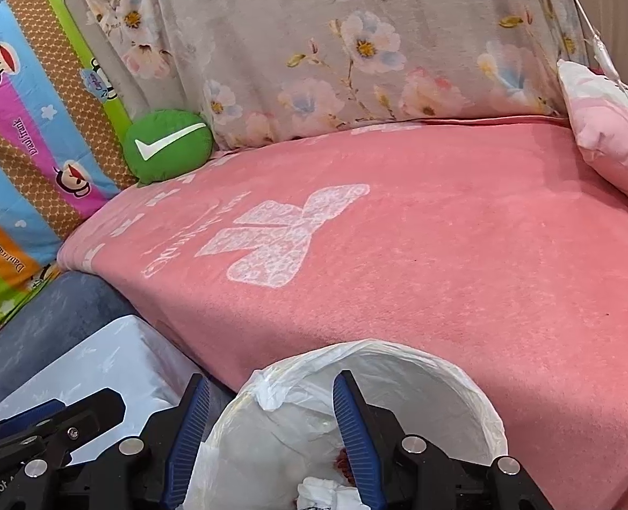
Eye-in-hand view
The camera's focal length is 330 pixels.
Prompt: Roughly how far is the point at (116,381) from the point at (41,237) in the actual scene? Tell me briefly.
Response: My estimate is 83.0 cm.

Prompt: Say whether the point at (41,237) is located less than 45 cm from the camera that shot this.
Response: no

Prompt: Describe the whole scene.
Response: A surface covered with a soft pink blanket that has a white bow design stretches across the photo, with a floral fabric behind it and a brightly coloured cartoon fabric on the left. A round green cushion sits at the far end, and part of a pink and white cushion shows on the right. In front, a bin with a white liner holds some rubbish, and the gripper's black and blue fingers reach in from the bottom edge.

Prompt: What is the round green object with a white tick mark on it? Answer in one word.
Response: Cushion

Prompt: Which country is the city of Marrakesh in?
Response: Morocco

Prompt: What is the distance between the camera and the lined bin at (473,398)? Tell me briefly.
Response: It's about 21.8 cm away.

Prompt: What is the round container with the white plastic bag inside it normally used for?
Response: It is normally used for collecting rubbish.

